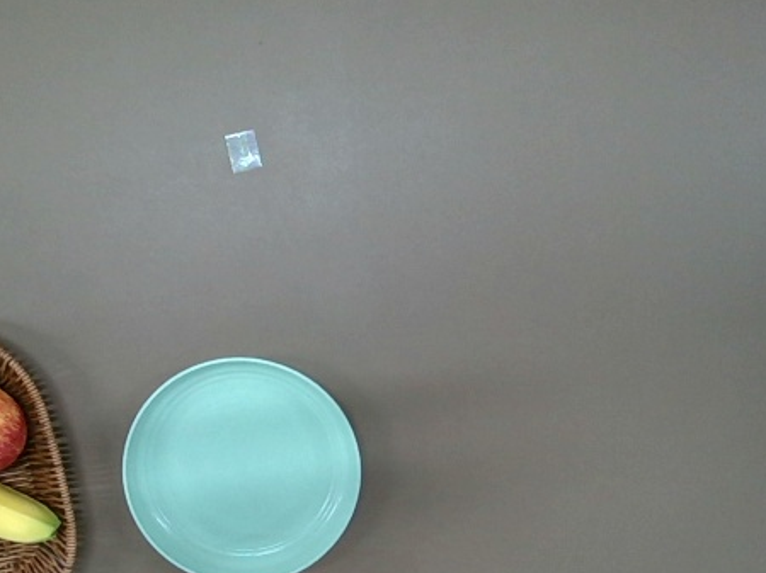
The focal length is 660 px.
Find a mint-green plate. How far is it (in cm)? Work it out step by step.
Location: (242, 463)
Opposite edges: (123, 470), (360, 470)
Size in the image = 360 − 123 = 237 px
Actual size ≈ 19.8 cm
Depth = focal length × actual size / size in the image = 660 × 19.8 / 237 = 55.1 cm
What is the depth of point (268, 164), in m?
0.531
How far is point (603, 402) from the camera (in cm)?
56.4
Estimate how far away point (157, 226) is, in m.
0.540
